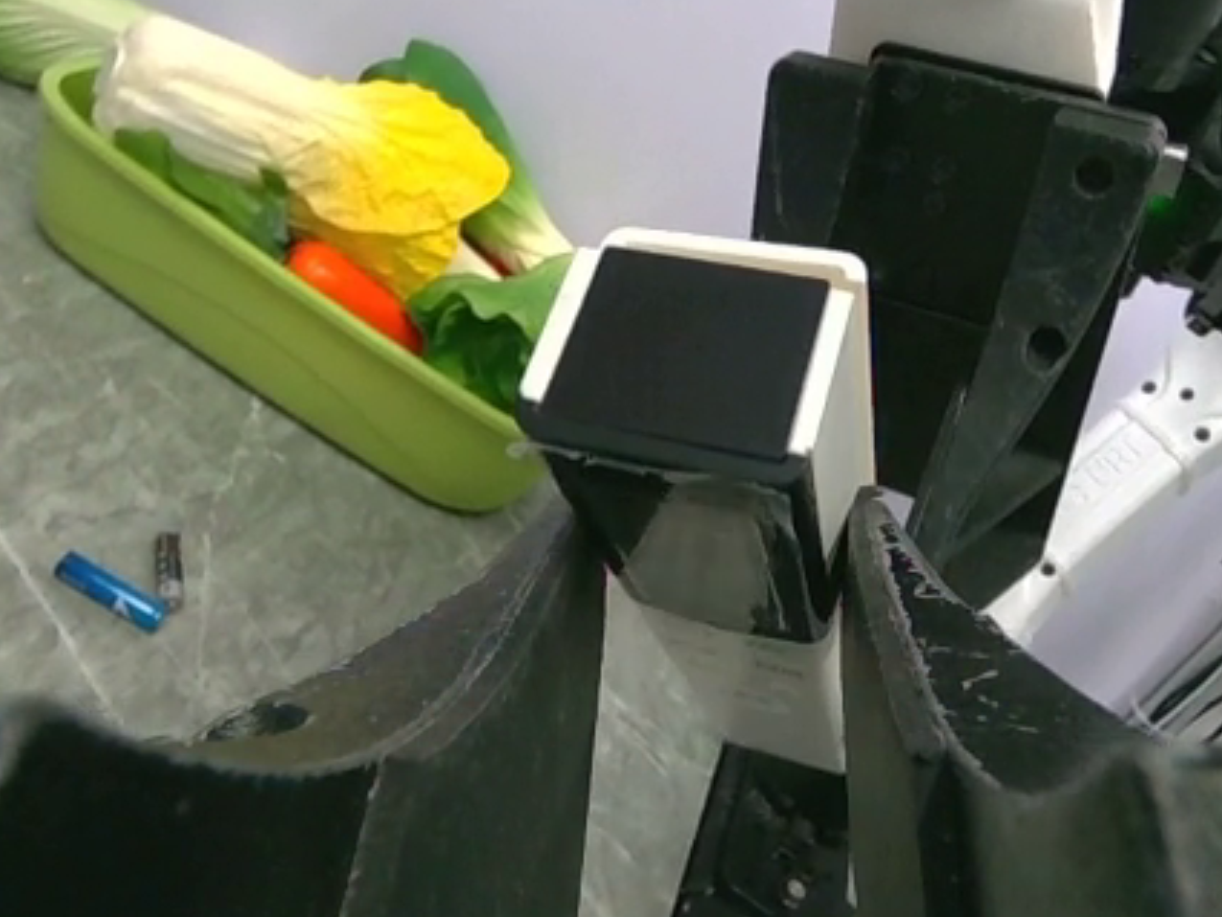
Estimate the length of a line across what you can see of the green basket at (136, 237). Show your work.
Actual size: about 29.7 cm
Edge pixels: (46, 130), (490, 510)
Size in pixels = sqrt((490 - 46)^2 + (510 - 130)^2) = 584 px
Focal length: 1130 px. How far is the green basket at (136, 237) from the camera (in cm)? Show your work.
Distance = focal length * actual size / size in pixels = 1130 * 29.7 / 584 = 57.5 cm
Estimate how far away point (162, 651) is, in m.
0.432
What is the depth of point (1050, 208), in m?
0.214
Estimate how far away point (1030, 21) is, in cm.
22.1
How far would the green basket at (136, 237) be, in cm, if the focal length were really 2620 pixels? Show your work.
Distance = focal length * actual size / size in pixels = 2620 * 29.7 / 584 = 133.2 cm
